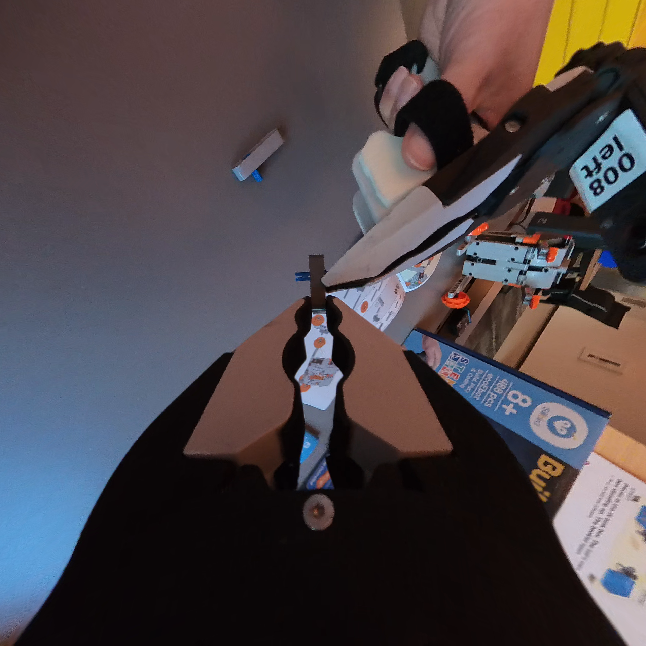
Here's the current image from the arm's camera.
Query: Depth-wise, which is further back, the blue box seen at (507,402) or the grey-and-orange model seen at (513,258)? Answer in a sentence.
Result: In this photo, of the blue box seen at (507,402) and the grey-and-orange model seen at (513,258), the more distant one is the grey-and-orange model.
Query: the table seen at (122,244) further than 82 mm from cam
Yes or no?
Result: Yes.
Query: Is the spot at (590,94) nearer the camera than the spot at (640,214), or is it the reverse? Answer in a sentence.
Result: Measured from the camera, the closer of the spot at (590,94) and the spot at (640,214) is the spot at (590,94).
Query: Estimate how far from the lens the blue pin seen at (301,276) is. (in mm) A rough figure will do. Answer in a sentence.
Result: Relative to the camera, the blue pin seen at (301,276) sits at a depth of 148 mm.
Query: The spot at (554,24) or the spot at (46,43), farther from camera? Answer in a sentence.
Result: Between the spot at (554,24) and the spot at (46,43), the greater distance from the camera belongs to the spot at (554,24).
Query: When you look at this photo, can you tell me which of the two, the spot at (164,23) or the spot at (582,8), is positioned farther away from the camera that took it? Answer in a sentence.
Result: In this photo, of the spot at (164,23) and the spot at (582,8), the more distant one is the spot at (582,8).
